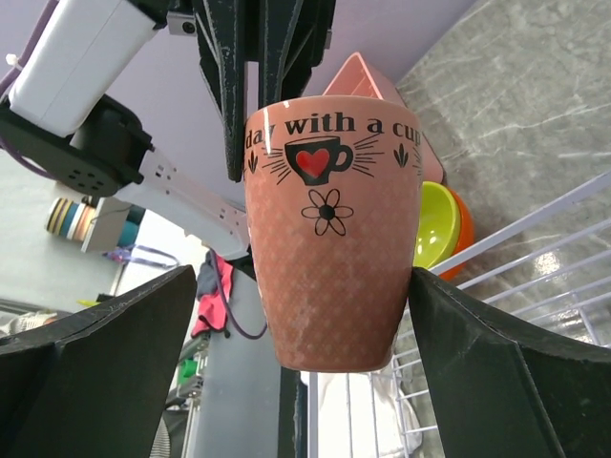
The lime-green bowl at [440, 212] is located 27cm from the end effector's fingertips.
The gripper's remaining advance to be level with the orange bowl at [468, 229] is 14cm.
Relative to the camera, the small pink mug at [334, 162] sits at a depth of 11cm.
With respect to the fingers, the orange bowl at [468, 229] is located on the right.
